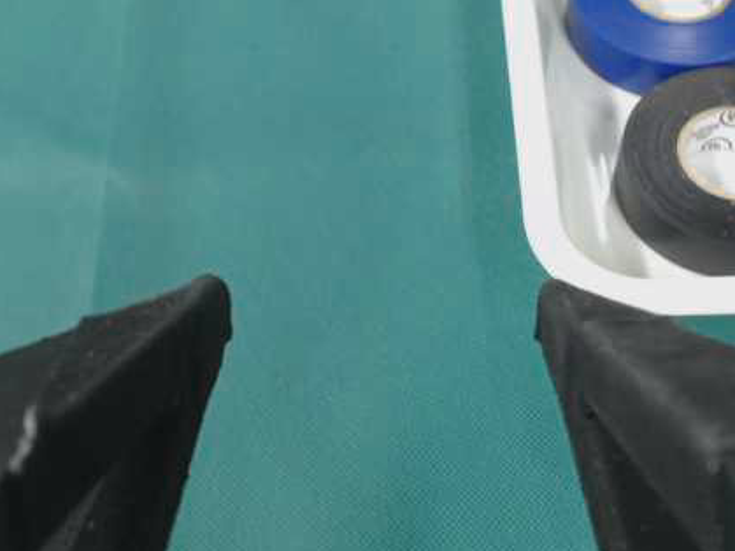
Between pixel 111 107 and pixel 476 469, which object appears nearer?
pixel 476 469

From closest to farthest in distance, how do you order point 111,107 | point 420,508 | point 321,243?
point 420,508, point 321,243, point 111,107

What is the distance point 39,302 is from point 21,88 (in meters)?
0.090

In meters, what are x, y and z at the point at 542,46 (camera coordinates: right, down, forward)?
(0.062, -0.080, 0.398)

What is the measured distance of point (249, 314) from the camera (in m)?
0.345

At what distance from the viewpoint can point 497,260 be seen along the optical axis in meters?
0.353

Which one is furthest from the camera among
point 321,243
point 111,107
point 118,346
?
point 111,107

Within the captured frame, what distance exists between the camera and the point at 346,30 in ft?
1.343

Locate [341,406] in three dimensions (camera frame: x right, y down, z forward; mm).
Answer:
(-8, 37, 328)

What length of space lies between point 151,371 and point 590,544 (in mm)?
209

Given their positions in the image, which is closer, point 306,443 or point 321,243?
point 306,443

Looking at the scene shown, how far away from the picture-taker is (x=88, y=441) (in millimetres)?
104

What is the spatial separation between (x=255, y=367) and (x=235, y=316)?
0.019 m

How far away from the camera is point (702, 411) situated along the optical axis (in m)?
0.098

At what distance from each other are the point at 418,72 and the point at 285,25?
5.3 cm

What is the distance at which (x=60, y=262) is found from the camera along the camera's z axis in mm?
358

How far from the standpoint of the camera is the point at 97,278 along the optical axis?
13.94 inches

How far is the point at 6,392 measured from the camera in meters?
0.103

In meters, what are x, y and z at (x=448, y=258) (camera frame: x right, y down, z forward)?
(0.025, -0.005, 0.354)

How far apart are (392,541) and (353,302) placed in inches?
2.99

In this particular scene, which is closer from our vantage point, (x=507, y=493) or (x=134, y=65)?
(x=507, y=493)

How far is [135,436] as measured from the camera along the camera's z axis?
0.118 metres
